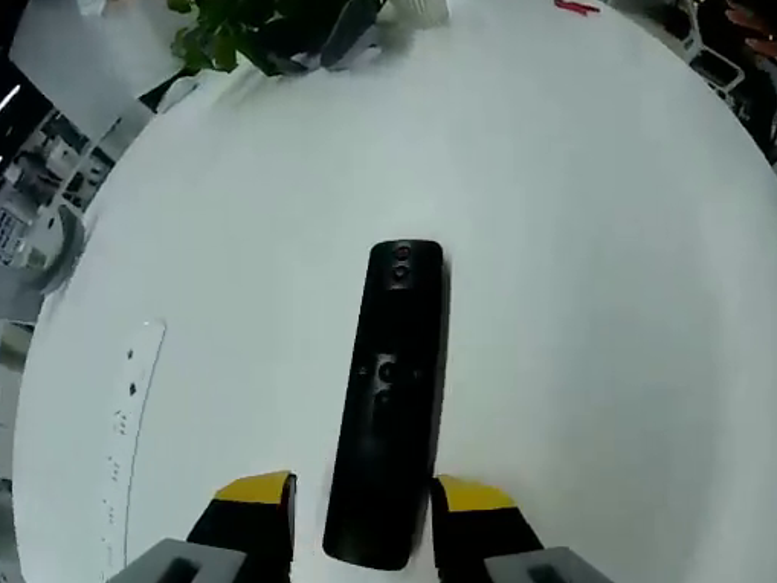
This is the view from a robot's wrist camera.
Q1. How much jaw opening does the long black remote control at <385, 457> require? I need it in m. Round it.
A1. 0.04 m.

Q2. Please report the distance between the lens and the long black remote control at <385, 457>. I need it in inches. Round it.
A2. 5 in.

